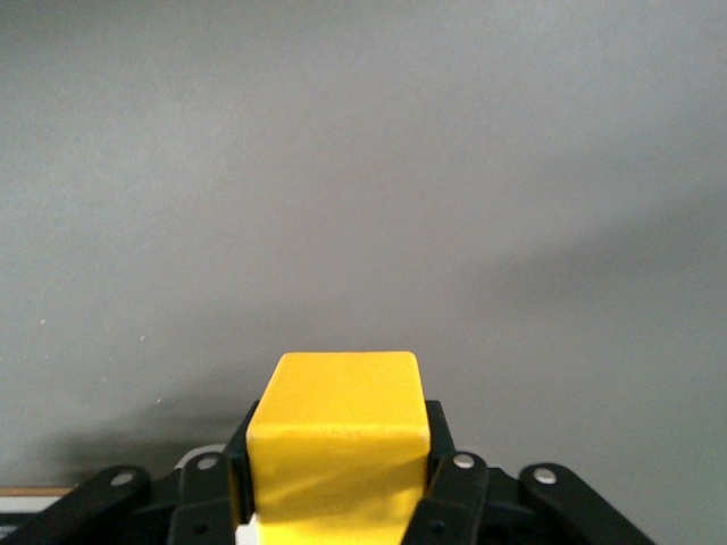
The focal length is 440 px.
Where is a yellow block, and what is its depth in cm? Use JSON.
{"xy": [339, 428], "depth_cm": 11.9}
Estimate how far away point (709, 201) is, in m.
0.374
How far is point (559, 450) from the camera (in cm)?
44.3
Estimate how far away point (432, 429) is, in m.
0.134
